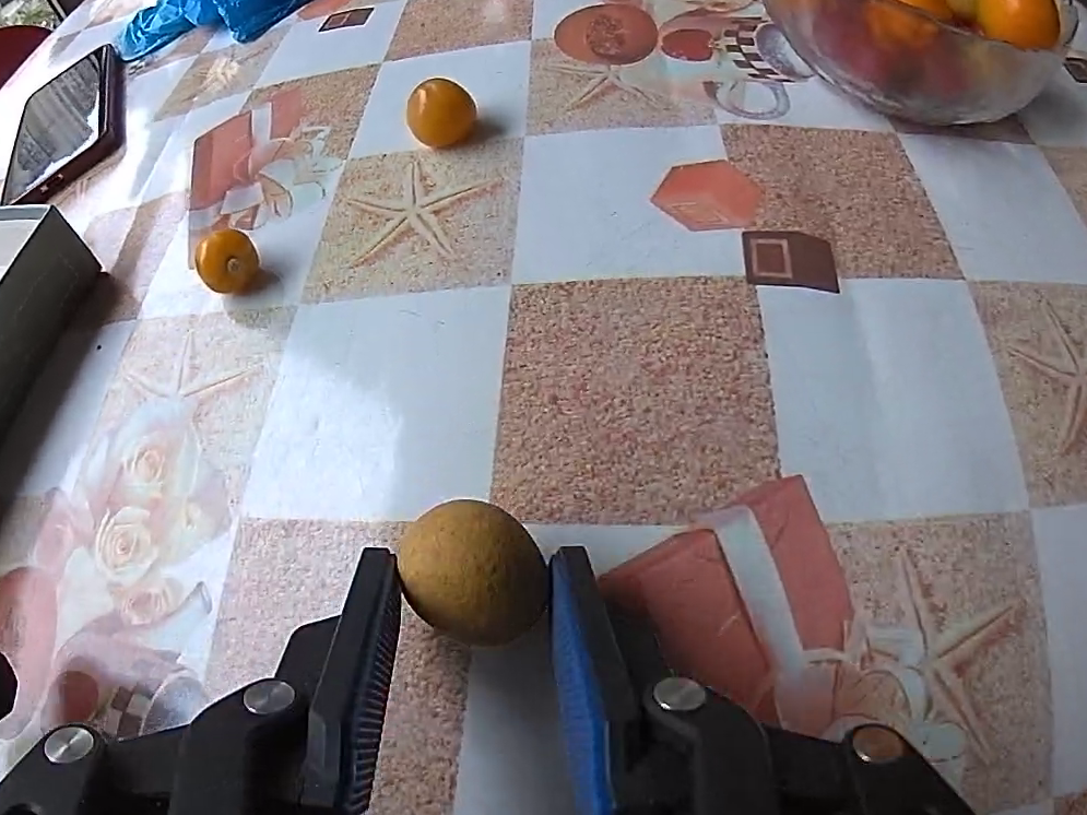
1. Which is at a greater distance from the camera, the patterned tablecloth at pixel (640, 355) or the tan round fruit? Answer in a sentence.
Comparing how far the patterned tablecloth and the tan round fruit are from the camera, the farther is the patterned tablecloth.
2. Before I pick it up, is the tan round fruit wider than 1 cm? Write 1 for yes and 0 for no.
1
